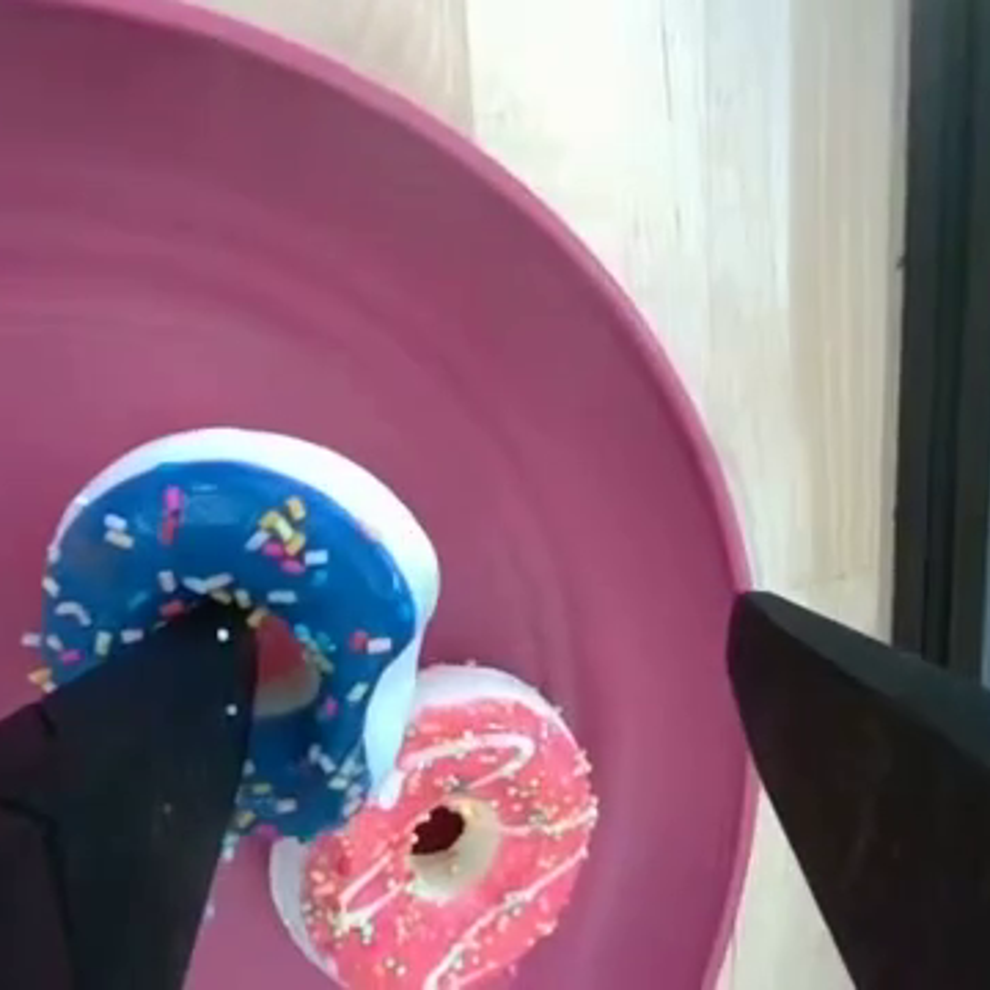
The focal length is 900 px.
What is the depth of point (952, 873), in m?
0.070
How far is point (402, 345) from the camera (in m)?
0.120
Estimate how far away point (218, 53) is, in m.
0.090
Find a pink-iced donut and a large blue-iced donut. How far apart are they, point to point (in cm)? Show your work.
Pink-iced donut: at (422, 895), depth ≈ 12.6 cm
Large blue-iced donut: at (237, 518), depth ≈ 9.0 cm
Gap across the image ≈ 5.8 cm
Depth gap = 12.6 - 9.0 = 3.6 cm
Straight-line distance = √(gap across the image² + depth gap²) = √(5.8² + 3.6²) = 6.8 cm
